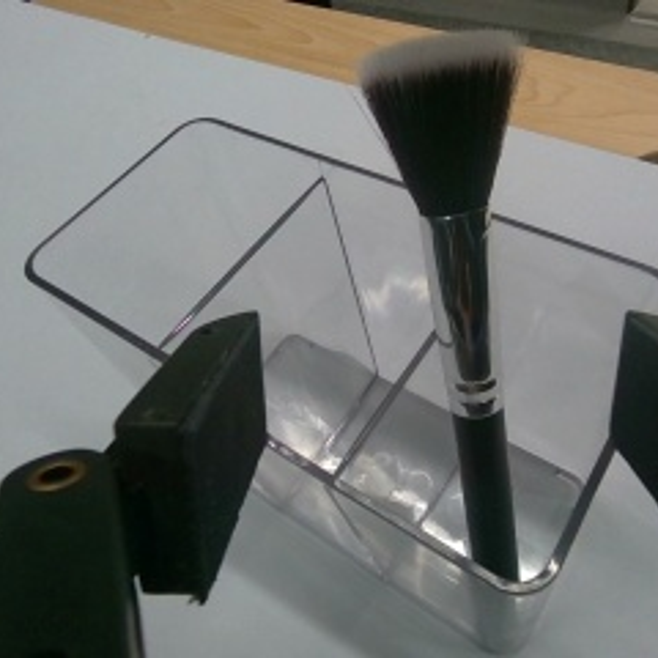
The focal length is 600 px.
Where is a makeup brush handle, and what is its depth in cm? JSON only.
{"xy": [481, 434], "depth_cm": 13.3}
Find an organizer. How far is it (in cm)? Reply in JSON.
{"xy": [239, 226], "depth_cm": 18.2}
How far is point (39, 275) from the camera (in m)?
0.135
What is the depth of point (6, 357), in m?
0.254
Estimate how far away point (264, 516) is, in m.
0.198
